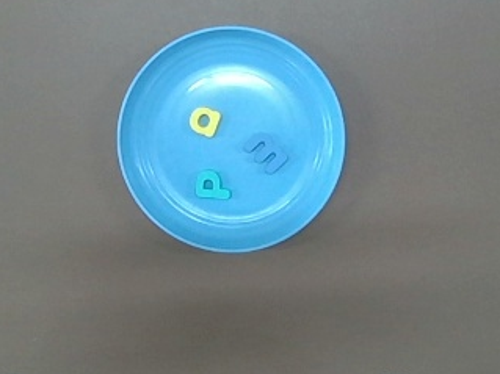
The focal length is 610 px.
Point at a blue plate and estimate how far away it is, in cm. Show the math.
Pixel: (229, 129)
Edges: (118, 139), (344, 139)
Size in the image = 344 − 118 = 226 px
True size ≈ 19.8 cm
Depth = focal length × true size / size in the image = 610 × 19.8 / 226 = 53.4 cm
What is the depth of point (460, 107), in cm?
54.7
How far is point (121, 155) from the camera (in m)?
0.534
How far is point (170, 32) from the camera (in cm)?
54.6
